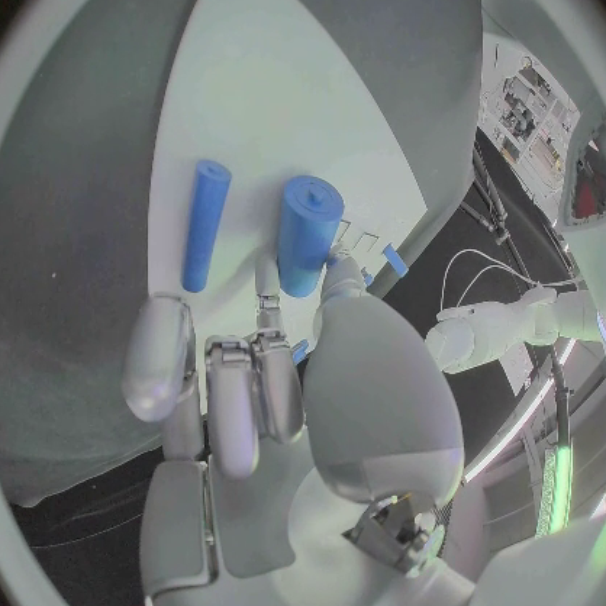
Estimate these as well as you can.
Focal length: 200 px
Q1. Which is nearer in depth, the point at x=380, y=158 or the point at x=397, y=189? Use a full sentence.
A1. Of the point at x=380, y=158 and the point at x=397, y=189, the lower depth value goes to the point at x=380, y=158.

Q2. Please report the distance between the lens and the point at x=234, y=309. Use a full sentence.
A2. Relative to the camera, the point at x=234, y=309 sits at a depth of 149mm.

Q3. i need the depth for the point at x=418, y=271
Use a full sentence.
A3. The distance from the camera to the point at x=418, y=271 is 713mm.

Q4. i need the depth for the point at x=157, y=252
Use a full sentence.
A4. The estimated depth of the point at x=157, y=252 from the camera is 75mm.

